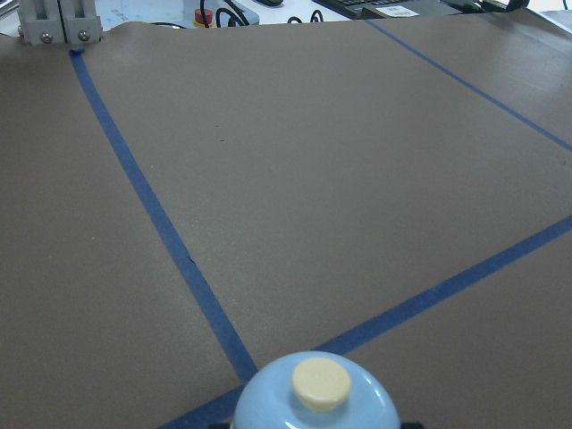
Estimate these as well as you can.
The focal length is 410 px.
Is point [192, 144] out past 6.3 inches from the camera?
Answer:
Yes
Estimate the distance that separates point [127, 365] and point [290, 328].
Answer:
Approximately 3.1 inches.
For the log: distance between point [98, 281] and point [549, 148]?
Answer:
Estimated: 16.1 inches.
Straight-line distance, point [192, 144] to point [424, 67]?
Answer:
The distance is about 12.7 inches.
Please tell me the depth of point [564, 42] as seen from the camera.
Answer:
Roughly 26.1 inches.
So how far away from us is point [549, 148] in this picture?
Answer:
Approximately 15.8 inches.
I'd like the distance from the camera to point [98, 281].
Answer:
I'd estimate 8.5 inches.
